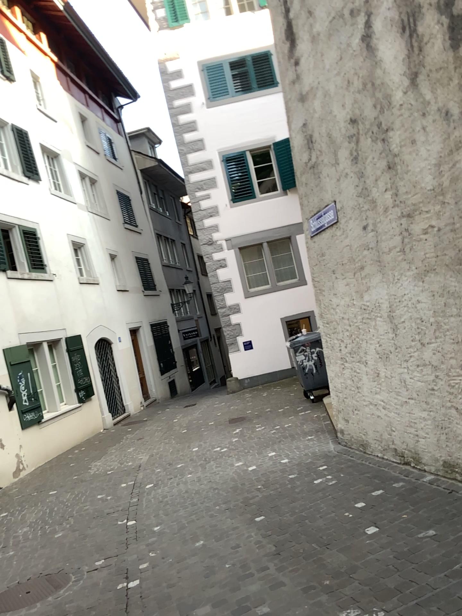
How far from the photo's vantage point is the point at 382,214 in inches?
166

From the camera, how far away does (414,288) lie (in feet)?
13.0

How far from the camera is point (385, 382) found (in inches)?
186

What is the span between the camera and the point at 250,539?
4.14 meters

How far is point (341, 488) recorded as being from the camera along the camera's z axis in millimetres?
4582

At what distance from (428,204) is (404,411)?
6.18ft

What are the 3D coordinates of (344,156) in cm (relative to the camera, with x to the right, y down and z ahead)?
(107, -135, 476)

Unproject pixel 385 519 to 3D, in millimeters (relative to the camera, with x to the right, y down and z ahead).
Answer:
(1103, 1553, 3631)

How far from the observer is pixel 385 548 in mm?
3201

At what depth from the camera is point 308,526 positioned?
3.97 meters

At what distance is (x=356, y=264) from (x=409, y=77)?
6.23ft

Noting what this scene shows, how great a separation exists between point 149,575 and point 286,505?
132 cm

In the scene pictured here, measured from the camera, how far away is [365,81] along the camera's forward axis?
4.08m

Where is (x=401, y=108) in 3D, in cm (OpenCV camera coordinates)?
(122, -137, 363)

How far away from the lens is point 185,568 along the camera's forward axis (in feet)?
13.1
